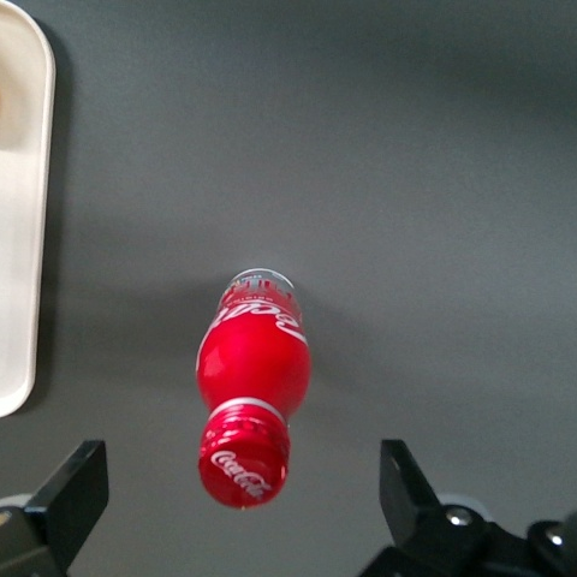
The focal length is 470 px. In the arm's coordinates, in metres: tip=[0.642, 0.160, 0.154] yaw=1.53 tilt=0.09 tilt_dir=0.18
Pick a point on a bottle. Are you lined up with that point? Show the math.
Bottle: at (253, 369)
Spot straight below the gripper: (238, 447)
Offset right in the picture ≈ 0.005 m
Offset up in the picture ≈ 0.018 m
Picture right, in the arm's axes = (cos(yaw), sin(yaw)) = (cos(1.53), sin(1.53)) = (0.041, 0.999)
Picture up, in the arm's axes = (-sin(yaw), cos(yaw)) = (-0.999, 0.041)
Move = offset right × picture right + offset up × picture up = 0.005 × (0.041, 0.999) + 0.018 × (-0.999, 0.041) = (-0.018, 0.006) m
New position = tip + move = (0.642, 0.160) + (-0.018, 0.006) = (0.624, 0.166) m
Distance to move = √((-0.018)² + 0.006²) = 0.019 m
Lined up (within 0.02 m)? 0.019 < 0.02, so yes
